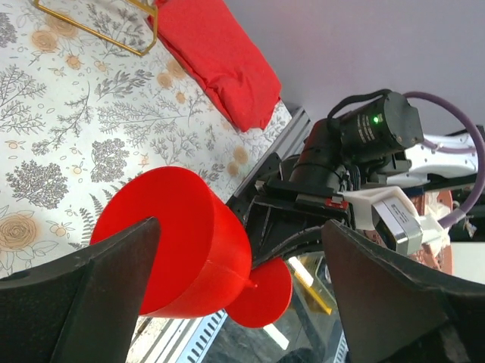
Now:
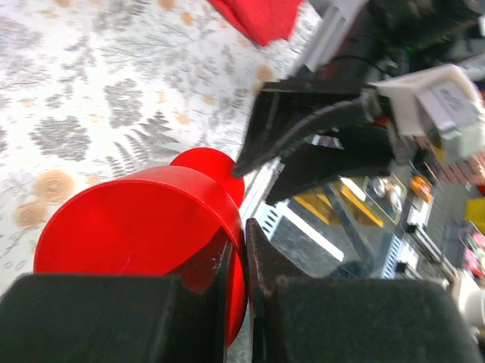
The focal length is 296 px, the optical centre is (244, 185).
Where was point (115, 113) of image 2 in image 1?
[99, 168]
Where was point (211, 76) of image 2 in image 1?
[194, 148]
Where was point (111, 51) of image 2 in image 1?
[107, 112]
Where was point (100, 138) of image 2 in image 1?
[78, 189]
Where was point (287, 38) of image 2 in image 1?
[263, 129]
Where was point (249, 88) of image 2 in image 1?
[226, 165]
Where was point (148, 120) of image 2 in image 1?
[128, 179]
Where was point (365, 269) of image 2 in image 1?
[317, 356]
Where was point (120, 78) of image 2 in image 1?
[110, 137]
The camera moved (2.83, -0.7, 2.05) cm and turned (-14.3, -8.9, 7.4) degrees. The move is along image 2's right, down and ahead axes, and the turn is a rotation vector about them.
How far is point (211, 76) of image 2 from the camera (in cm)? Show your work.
Same point in image 1: (194, 148)
Lens distortion: small
Corrected for the turn = (194, 148) rotated by (14.3, 8.9, -7.4) degrees = (229, 74)
Shift in x = 229 − 211 = 18 px
Pixels from centre = 229 − 244 = -15 px
Depth = (focal length × move right − pixels from centre × move ahead) ÷ shift = (296 × 2.83 − (-15) × 2.05) ÷ 18 = (837.68 − (-30.75)) ÷ 18 = 868.43 ÷ 18 = 48.2 cm
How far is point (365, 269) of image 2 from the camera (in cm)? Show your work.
Same point in image 1: (317, 356)
Lens distortion: small
Corrected for the turn = (317, 356) rotated by (14.3, 8.9, -7.4) degrees = (374, 262)
Shift in x = 374 − 365 = 9 px, too small to triangulate
Depth ≈ 66.0 cm
